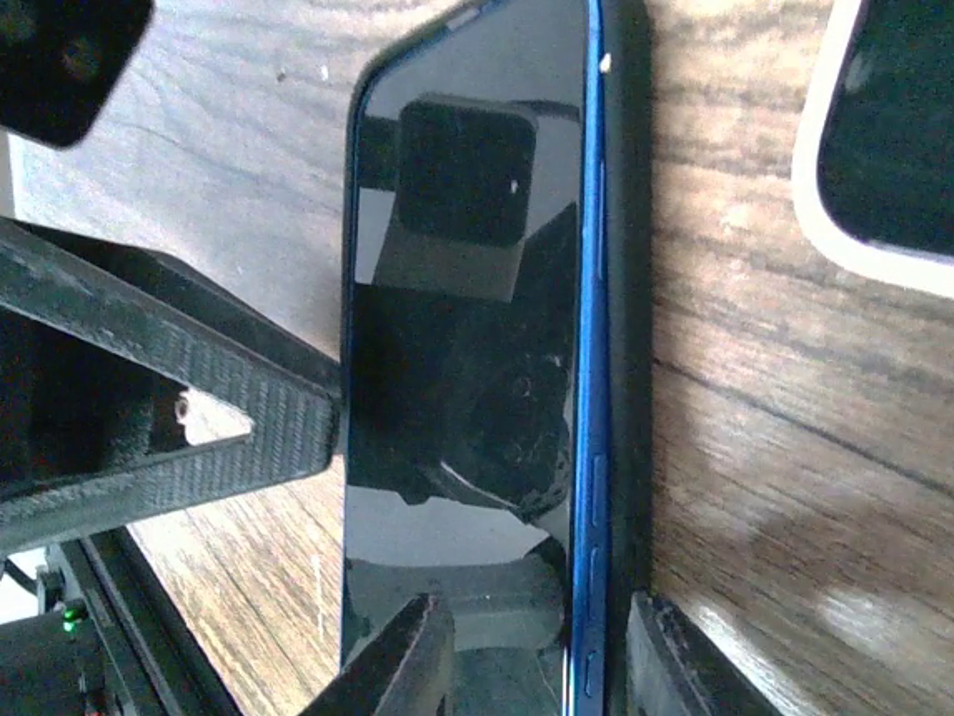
- Is the separation between the black phone case at x=626, y=25 and the tool tip below 70 millimeters? Reply YES or NO.
= NO.
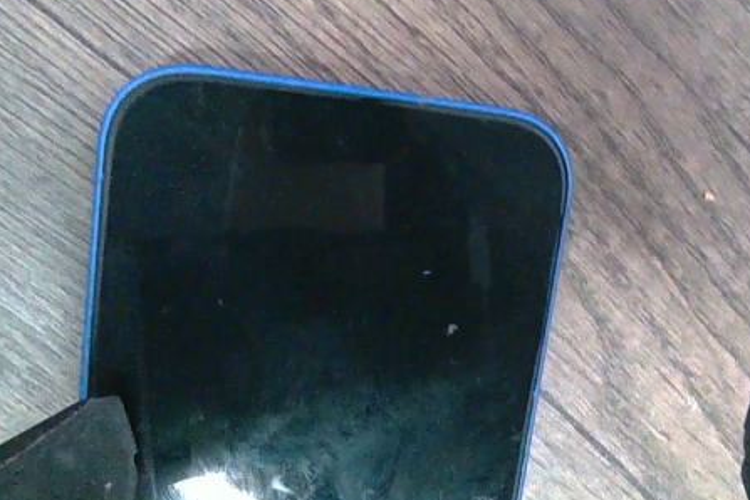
- Is the separation between the phone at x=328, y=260 and the tool tip below 20 millimeters? Reply YES or NO.
= NO.
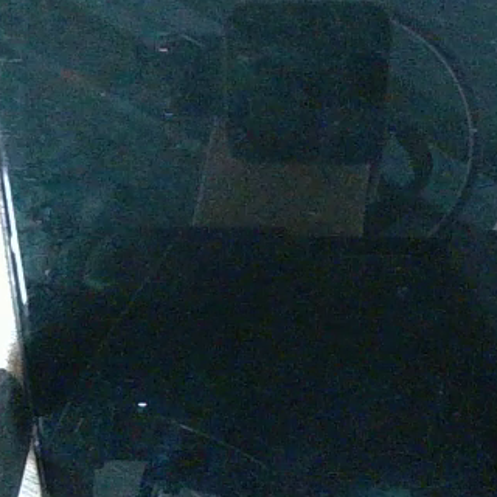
- Is the separation between the phone at x=253, y=107 and the tool tip below 30 millimeters? Reply YES or NO.
= NO.
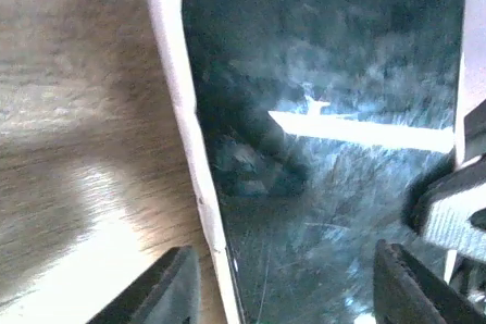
- Is the separation between the phone at x=309, y=23 and the tool tip below 100 millimeters? Reply YES or NO.
= YES.
